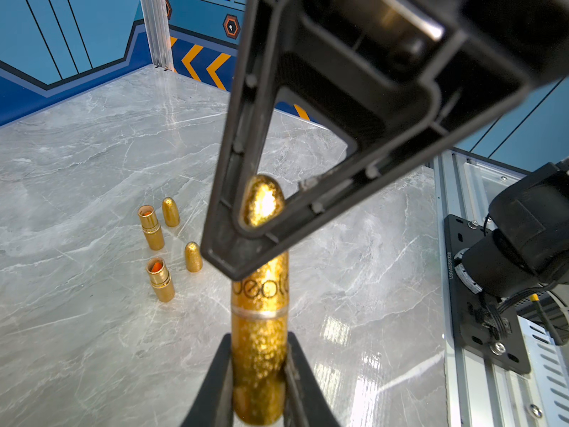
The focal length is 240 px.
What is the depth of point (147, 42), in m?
0.644
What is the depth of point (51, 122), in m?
0.426
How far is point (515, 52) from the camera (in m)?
0.048
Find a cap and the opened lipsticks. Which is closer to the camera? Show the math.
Cap: at (264, 201), depth ≈ 7.5 cm
Opened lipsticks: at (151, 227), depth ≈ 26.6 cm
Depths: 7.5 < 26.6
Answer: cap
